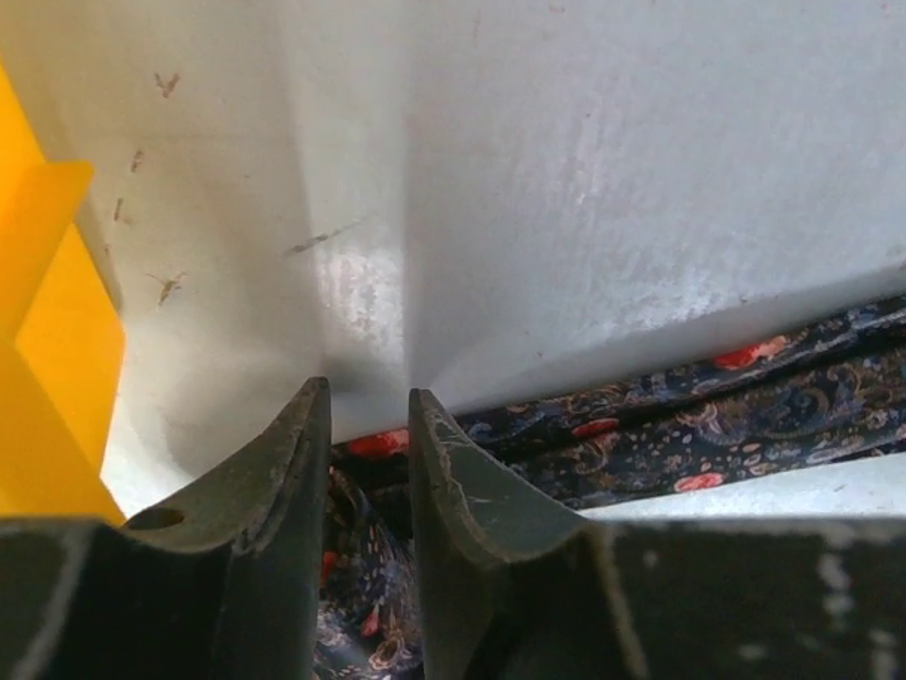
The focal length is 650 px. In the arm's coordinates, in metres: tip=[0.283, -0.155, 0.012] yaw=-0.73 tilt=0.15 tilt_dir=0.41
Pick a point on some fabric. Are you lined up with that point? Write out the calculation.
Fabric: at (879, 381)
Where the gripper would land: (362, 382)
Offset right in the picture ≈ 0.121 m
Offset up in the picture ≈ 0.002 m
Picture right, in the arm's axes = (cos(yaw), sin(yaw)) = (cos(-0.73), sin(-0.73)) = (0.745, -0.667)
Picture up, in the arm's axes = (-sin(yaw), cos(yaw)) = (0.667, 0.745)
Move = offset right × picture right + offset up × picture up = 0.121 × (0.745, -0.667) + 0.002 × (0.667, 0.745) = (0.091, -0.079) m
Goal = tip + move = (0.283, -0.155) + (0.091, -0.079) = (0.374, -0.234) m
Distance to move = √(0.091² + (-0.079)²) = 0.121 m
Lined up (within 0.02 m)? 0.121 ≥ 0.02, so no
